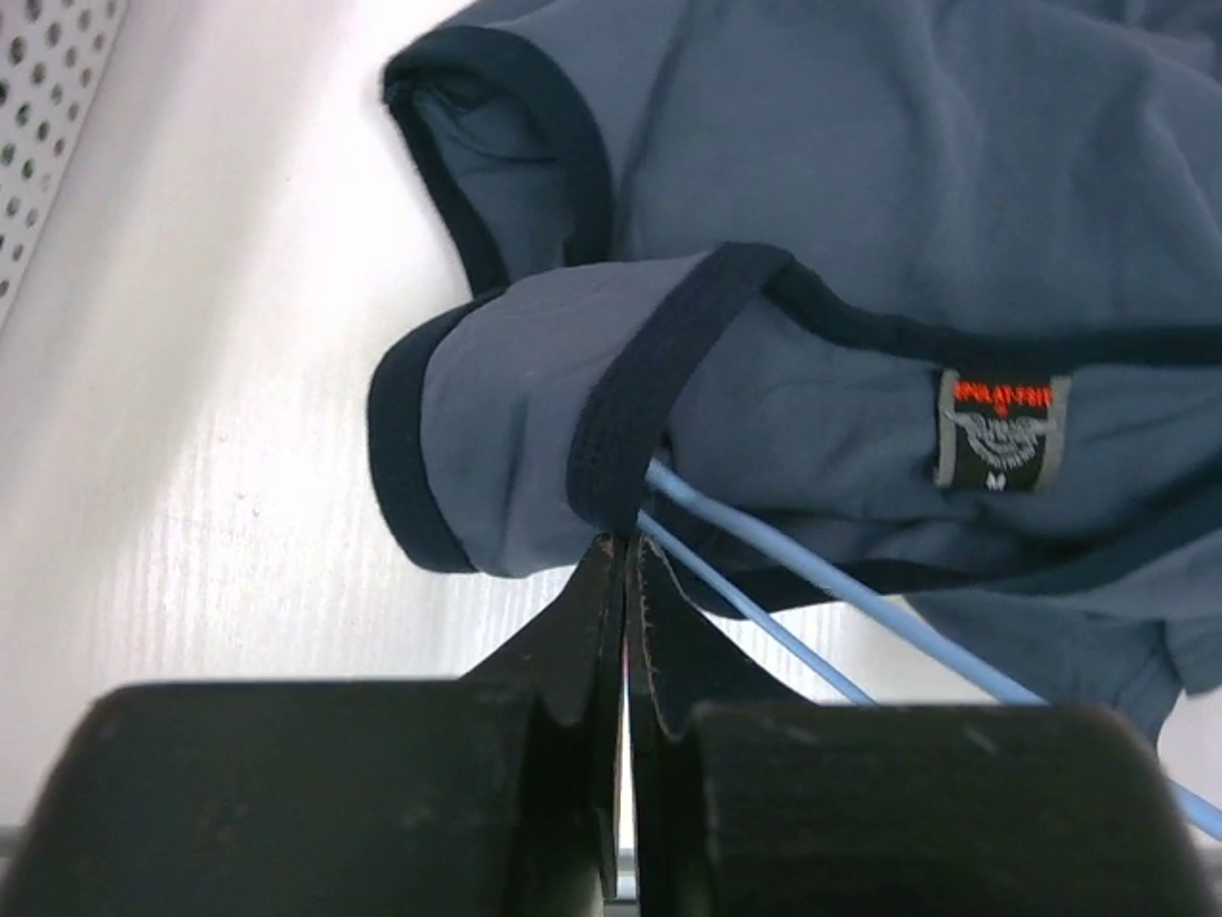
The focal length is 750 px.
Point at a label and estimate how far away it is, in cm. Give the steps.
Position in the image: (999, 421)
Opposite edges: (940, 430), (1064, 436)
Size in the image = √((1064 − 940)² + (436 − 430)²) = 124 px
Actual size ≈ 3.9 cm
Distance from the camera = focal length × actual size ÷ size in the image = 750 × 3.9 ÷ 124 = 23.6 cm
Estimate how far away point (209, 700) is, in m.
0.034
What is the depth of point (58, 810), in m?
0.031
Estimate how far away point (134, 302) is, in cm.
23.2
